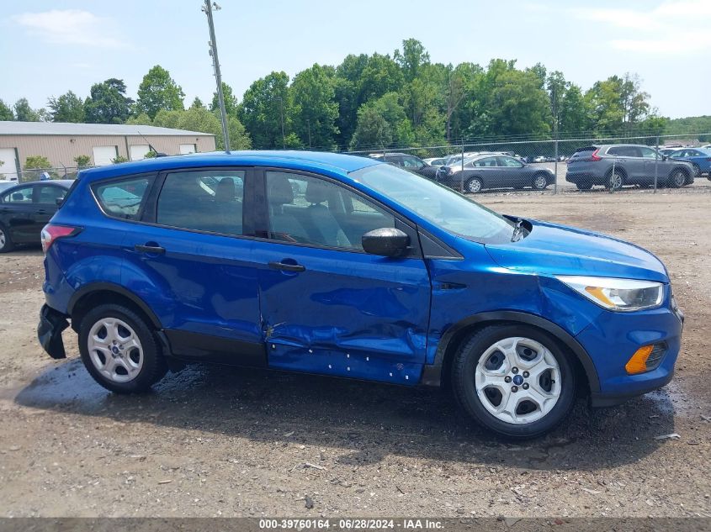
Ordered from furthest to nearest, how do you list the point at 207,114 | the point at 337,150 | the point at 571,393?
1. the point at 207,114
2. the point at 337,150
3. the point at 571,393

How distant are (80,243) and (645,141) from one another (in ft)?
155

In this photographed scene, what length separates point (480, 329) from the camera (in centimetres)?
380

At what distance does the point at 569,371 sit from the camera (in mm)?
3674

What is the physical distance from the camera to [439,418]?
13.8ft

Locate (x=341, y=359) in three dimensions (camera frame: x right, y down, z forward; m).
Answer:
(-0.09, 0.61, 4.09)

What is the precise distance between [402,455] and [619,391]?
1.32m

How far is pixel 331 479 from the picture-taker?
349cm

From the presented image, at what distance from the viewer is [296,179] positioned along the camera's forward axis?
171 inches

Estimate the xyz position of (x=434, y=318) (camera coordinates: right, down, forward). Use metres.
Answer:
(0.48, 0.32, 3.82)

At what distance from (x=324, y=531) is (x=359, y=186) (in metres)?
2.14

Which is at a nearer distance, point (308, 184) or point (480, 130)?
point (308, 184)

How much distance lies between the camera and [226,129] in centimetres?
1967

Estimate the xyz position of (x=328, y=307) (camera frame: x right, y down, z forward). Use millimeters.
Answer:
(-174, 266, 4055)

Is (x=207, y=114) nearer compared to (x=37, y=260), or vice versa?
(x=37, y=260)

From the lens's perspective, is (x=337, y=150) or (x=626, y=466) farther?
(x=337, y=150)

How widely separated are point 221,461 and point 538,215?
13215 millimetres

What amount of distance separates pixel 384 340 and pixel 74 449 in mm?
2083

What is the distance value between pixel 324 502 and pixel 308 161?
2278mm

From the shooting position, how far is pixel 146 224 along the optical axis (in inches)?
181

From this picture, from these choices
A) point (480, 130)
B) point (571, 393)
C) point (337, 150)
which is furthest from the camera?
point (480, 130)

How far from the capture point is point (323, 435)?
158 inches

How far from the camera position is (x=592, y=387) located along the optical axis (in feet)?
12.0
